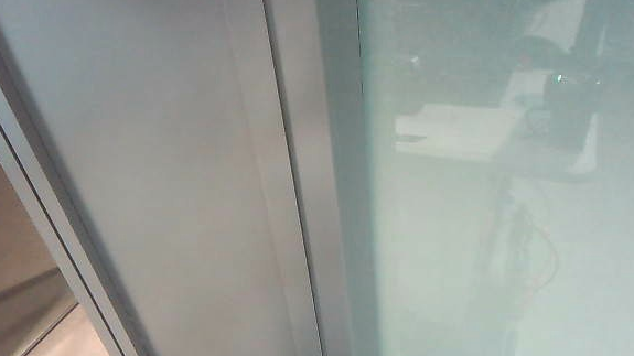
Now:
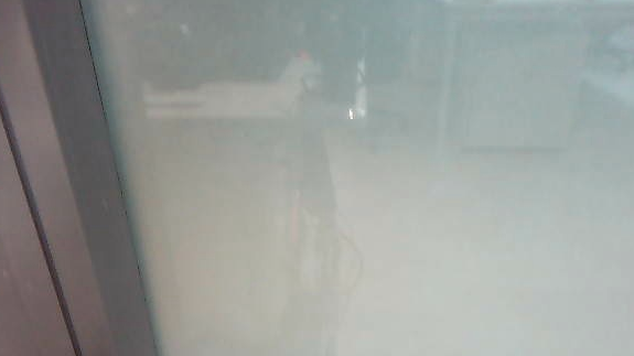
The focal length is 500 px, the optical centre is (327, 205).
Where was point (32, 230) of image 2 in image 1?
out of view
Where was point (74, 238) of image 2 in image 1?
out of view
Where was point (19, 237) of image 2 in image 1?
out of view
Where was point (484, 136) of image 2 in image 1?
out of view
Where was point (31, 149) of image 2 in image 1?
[329, 331]
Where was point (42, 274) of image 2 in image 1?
out of view
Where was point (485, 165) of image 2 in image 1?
out of view
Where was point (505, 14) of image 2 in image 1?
out of view
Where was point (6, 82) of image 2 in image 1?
[320, 295]
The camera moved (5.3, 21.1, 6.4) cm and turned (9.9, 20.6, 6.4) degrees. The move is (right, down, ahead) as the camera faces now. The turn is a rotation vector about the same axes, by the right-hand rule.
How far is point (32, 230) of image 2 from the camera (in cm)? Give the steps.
In image 1: out of view, so can't triangulate
Depth ≈ 32.6 cm
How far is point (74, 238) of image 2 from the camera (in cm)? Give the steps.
In image 1: out of view, so can't triangulate
Depth ≈ 32.3 cm
